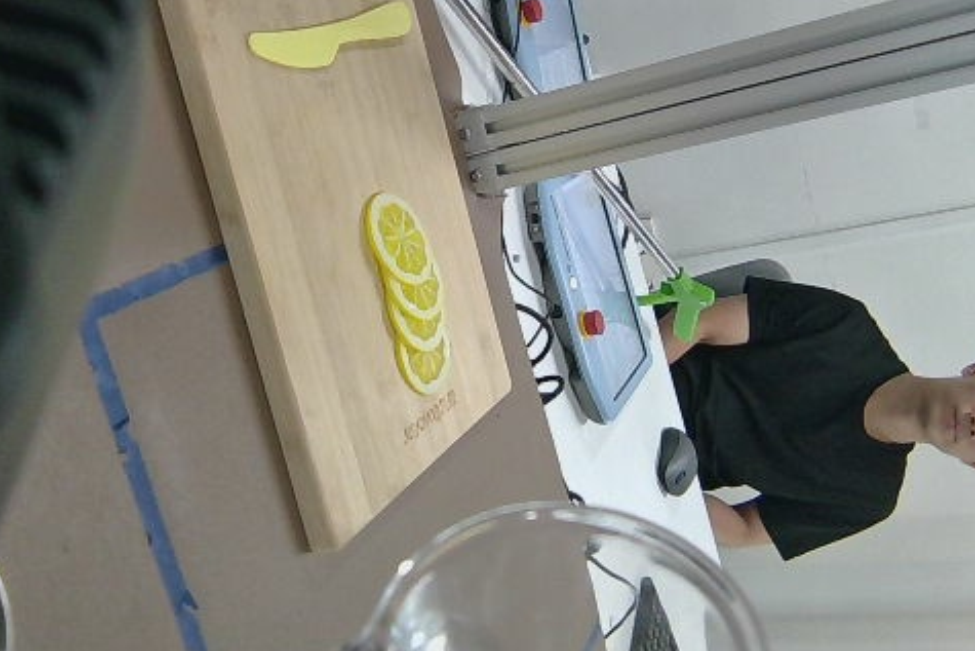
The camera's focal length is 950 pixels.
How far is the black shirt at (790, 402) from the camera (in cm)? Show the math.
Physical span ≈ 40.1 cm
Edge pixels: (730, 348), (896, 498)
Span in the image = √((896 − 730)² + (498 − 348)²) = 224 px
Distance = focal length × physical span ÷ span in the image = 950 × 40.1 ÷ 224 = 170.1 cm
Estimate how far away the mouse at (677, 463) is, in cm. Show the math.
Physical span ≈ 8.8 cm
Edge pixels: (677, 430), (677, 493)
Span in the image = 493 − 430 = 63 px
Distance = focal length × physical span ÷ span in the image = 950 × 8.8 ÷ 63 = 132.7 cm
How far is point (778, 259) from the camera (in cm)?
255.8
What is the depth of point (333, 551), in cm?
49.9
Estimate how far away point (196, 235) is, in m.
0.451
